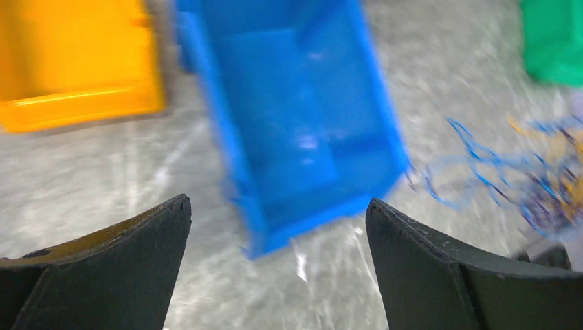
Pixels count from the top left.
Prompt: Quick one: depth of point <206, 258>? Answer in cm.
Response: 30.4

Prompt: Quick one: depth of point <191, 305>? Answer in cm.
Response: 29.5

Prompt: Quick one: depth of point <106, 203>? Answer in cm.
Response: 27.6

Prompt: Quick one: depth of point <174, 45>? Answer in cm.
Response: 30.7

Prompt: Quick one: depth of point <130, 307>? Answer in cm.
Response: 9.2

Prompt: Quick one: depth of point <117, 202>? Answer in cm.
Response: 27.9

